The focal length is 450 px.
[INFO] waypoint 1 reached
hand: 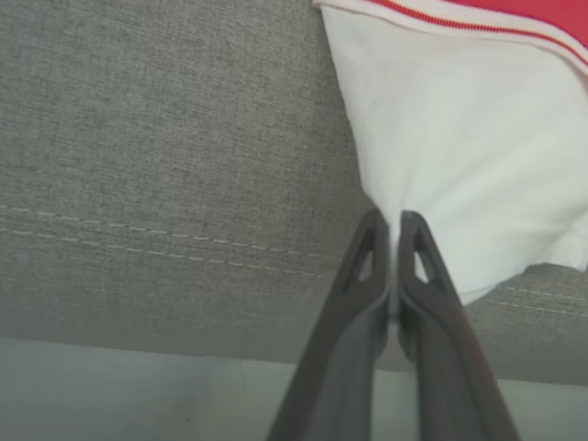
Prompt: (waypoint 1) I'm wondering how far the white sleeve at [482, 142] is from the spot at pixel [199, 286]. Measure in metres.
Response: 0.109 metres

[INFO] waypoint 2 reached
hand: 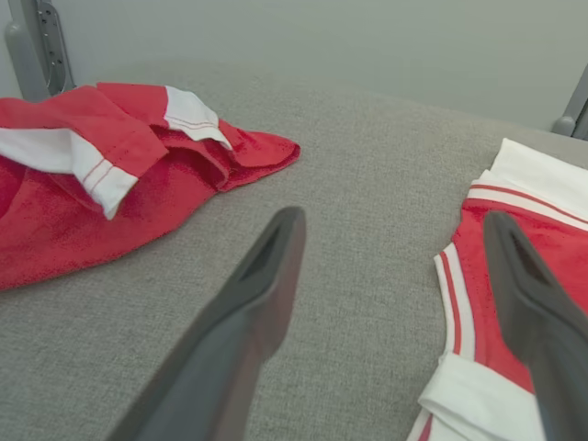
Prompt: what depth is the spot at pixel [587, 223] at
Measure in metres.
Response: 0.291 metres

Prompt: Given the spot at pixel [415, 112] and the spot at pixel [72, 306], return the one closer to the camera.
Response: the spot at pixel [72, 306]

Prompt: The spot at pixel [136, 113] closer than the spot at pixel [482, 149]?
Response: yep

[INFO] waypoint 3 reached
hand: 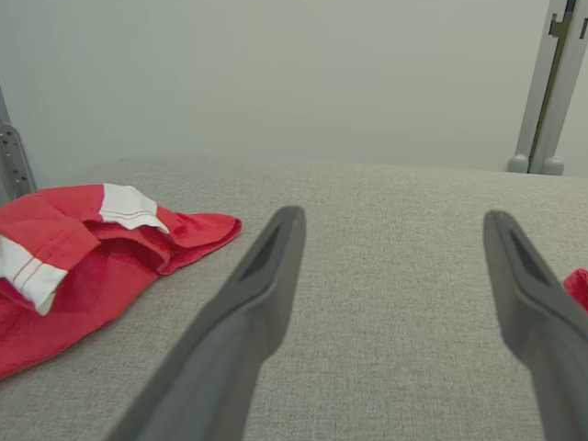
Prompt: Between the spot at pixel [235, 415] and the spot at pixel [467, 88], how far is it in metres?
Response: 0.808 metres

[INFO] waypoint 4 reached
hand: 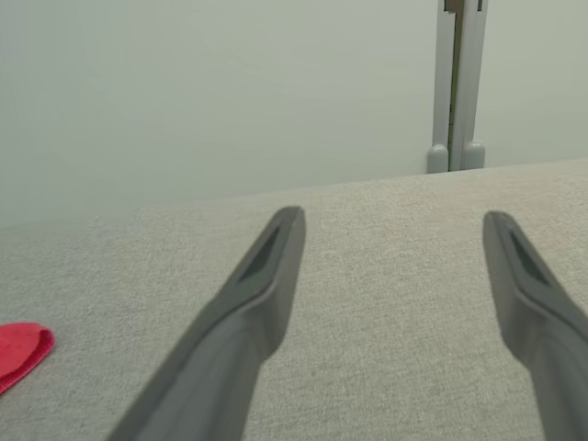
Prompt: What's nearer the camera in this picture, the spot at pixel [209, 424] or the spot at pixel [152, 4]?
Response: the spot at pixel [209, 424]

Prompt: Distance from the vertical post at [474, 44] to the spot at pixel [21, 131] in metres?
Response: 0.714 metres

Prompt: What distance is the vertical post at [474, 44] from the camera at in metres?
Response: 0.689 metres

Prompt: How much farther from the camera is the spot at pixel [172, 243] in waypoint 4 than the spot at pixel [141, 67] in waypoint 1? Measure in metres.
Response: 0.190 metres

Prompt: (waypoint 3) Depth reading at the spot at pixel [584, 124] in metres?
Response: 0.752 metres

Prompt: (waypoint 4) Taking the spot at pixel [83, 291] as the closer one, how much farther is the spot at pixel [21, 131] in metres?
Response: 0.423 metres

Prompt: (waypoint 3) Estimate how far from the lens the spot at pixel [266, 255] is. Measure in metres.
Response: 0.094 metres

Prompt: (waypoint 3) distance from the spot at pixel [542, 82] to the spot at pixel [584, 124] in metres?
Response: 0.122 metres

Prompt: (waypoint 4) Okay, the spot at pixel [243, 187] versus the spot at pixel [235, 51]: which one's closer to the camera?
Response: the spot at pixel [235, 51]

